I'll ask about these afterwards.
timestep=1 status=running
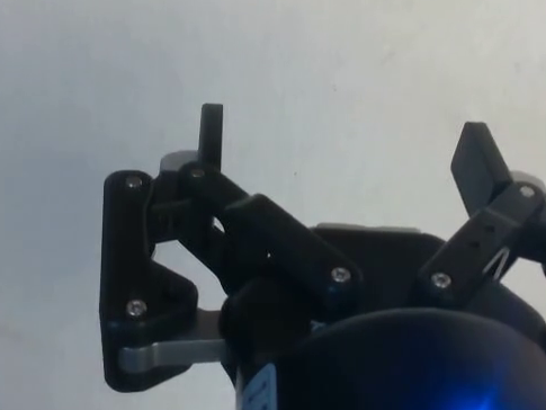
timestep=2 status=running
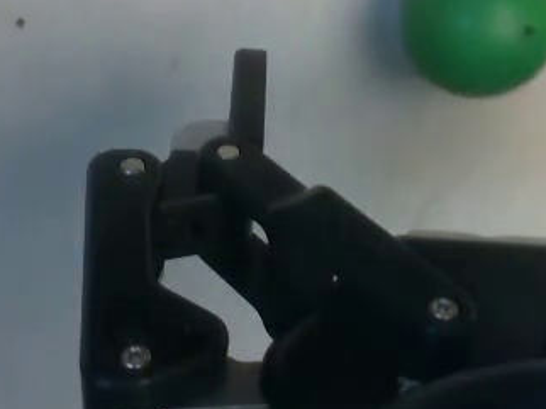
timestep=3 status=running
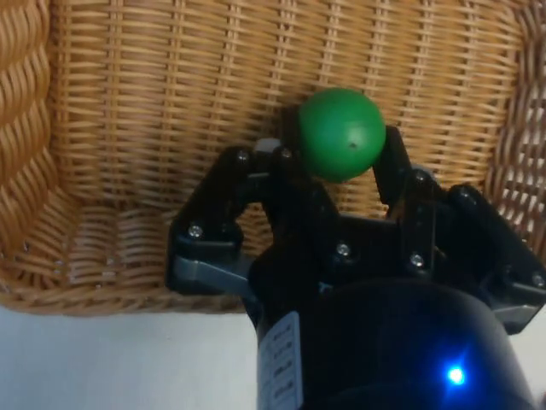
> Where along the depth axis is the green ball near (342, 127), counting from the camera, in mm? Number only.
212
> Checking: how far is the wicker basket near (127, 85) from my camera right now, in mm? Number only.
246
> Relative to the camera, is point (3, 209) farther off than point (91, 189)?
No
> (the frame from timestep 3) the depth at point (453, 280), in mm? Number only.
138
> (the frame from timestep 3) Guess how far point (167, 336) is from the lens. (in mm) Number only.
312
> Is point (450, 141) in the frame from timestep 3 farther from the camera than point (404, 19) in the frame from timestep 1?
No
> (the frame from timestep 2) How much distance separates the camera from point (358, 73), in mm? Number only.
301
